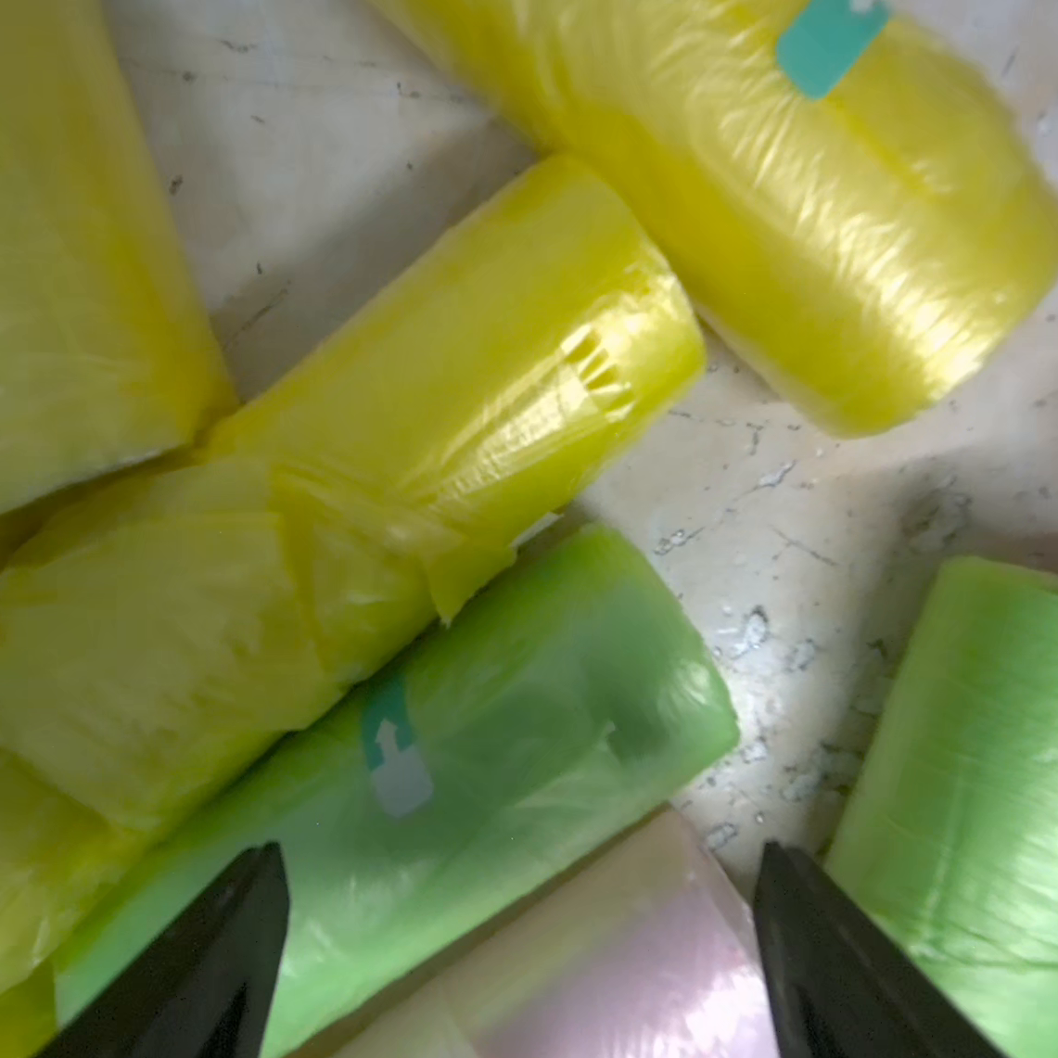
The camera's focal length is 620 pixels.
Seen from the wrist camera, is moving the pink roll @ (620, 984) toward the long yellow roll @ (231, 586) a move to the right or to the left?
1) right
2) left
2
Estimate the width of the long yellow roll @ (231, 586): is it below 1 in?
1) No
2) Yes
1
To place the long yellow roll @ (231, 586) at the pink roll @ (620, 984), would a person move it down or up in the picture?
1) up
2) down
2
